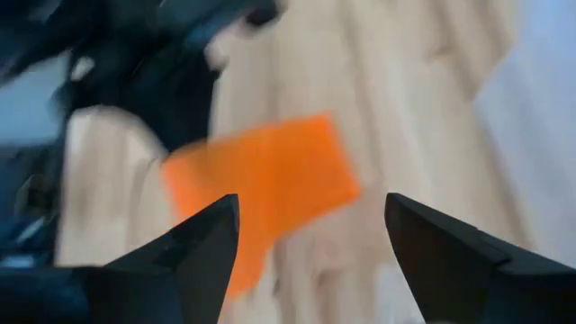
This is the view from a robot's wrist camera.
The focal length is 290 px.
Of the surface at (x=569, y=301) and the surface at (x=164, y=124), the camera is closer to the surface at (x=569, y=301).
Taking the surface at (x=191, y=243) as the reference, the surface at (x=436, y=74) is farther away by 267 millimeters.
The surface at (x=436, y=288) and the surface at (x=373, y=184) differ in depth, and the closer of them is the surface at (x=436, y=288).
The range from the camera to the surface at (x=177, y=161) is 193 millimeters.
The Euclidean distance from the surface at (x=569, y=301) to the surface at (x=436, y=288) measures 35 millimeters.
